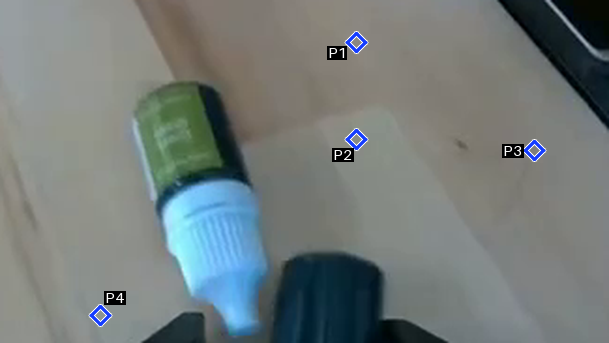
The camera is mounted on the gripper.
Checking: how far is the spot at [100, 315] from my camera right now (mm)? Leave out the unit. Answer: 107
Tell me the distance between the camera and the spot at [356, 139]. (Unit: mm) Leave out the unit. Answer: 142
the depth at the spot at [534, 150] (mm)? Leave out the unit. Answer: 151
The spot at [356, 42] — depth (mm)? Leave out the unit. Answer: 160
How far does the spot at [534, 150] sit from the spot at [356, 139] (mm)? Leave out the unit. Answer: 44
